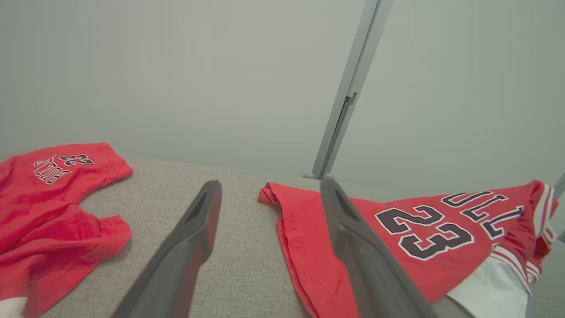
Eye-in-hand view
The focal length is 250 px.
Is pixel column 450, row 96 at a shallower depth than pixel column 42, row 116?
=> Nope.
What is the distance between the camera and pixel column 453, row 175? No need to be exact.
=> 88 cm.
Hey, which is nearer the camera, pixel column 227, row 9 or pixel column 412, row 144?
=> Pixel column 227, row 9.
